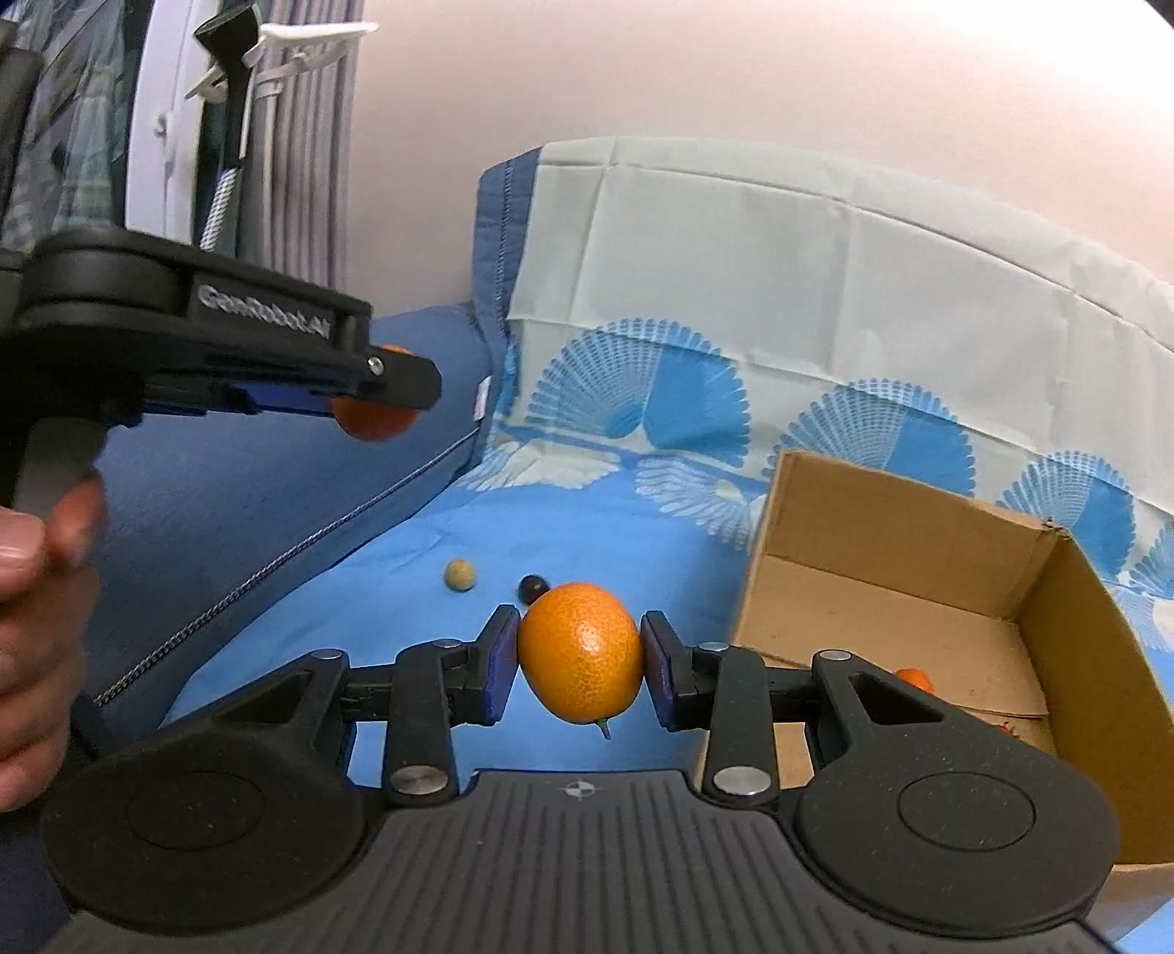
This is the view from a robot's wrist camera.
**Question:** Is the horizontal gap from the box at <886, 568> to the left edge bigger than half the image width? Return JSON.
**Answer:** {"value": "yes"}

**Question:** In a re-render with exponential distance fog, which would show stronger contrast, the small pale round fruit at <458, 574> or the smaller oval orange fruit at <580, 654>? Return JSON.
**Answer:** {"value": "the smaller oval orange fruit"}

